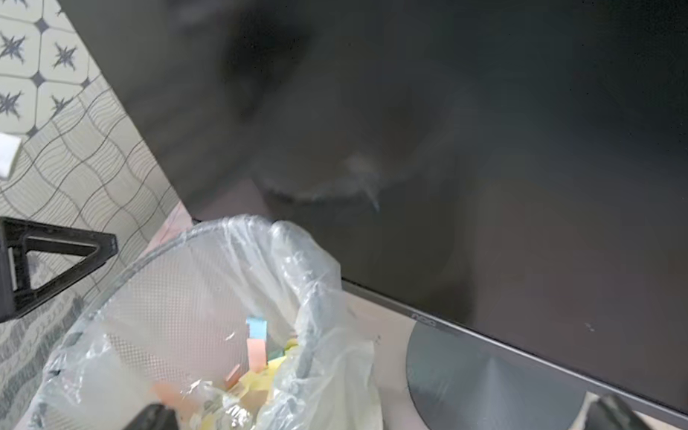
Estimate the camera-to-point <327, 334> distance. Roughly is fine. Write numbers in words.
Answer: Thirty-six centimetres.
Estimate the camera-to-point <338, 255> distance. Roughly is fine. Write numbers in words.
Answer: Forty-five centimetres.
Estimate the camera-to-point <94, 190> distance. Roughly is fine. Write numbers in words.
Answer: Ninety-one centimetres.
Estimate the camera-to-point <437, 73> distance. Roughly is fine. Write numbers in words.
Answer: Twenty-five centimetres.
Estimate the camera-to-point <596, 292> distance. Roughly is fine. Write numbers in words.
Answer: Twenty-nine centimetres.
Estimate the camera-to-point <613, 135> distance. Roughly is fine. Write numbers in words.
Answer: Twenty-one centimetres.
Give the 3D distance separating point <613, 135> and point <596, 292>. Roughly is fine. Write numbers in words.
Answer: Eleven centimetres.
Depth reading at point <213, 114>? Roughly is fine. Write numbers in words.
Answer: Forty-one centimetres.
